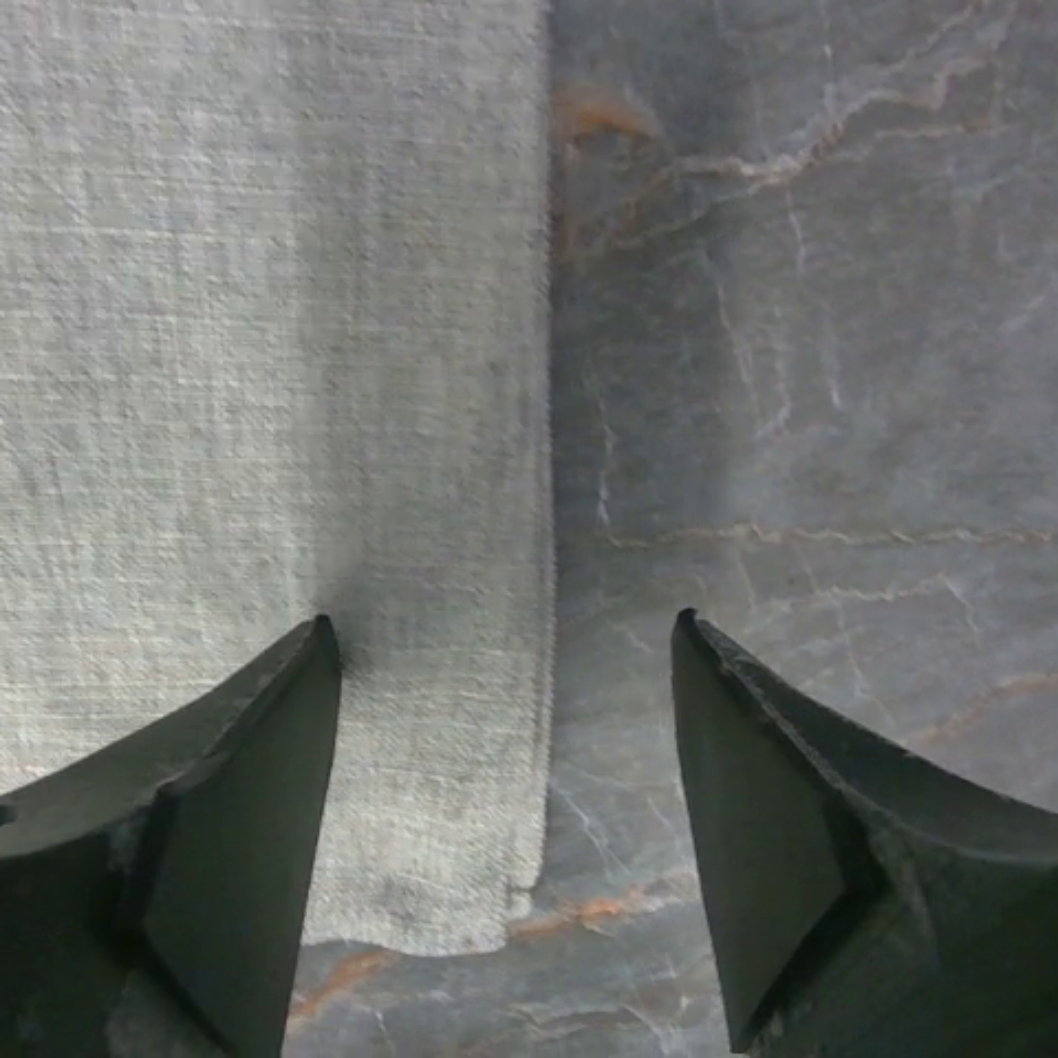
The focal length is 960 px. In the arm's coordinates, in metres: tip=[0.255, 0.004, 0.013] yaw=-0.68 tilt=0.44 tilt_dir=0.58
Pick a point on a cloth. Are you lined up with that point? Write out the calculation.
Cloth: at (69, 270)
Going straight down, the gripper lands at: (498, 611)
Offset right in the picture: about -0.055 m
Offset up in the picture: about 0.057 m
Picture right, in the arm's axes = (cos(yaw), sin(yaw)) = (cos(-0.68), sin(-0.68)) = (0.778, -0.629)
Picture up, in the arm's axes = (-sin(yaw), cos(yaw)) = (0.629, 0.778)
Move = offset right * picture right + offset up * picture up = -0.055 * (0.778, -0.629) + 0.057 * (0.629, 0.778) = (-0.007, 0.079) m
Target = tip + move = (0.255, 0.004) + (-0.007, 0.079) = (0.248, 0.083) m
Length of the move = sqrt((-0.007)^2 + 0.079^2) = 0.079 m
Lined up (within 0.02 m)? 0.079 >= 0.02, so no
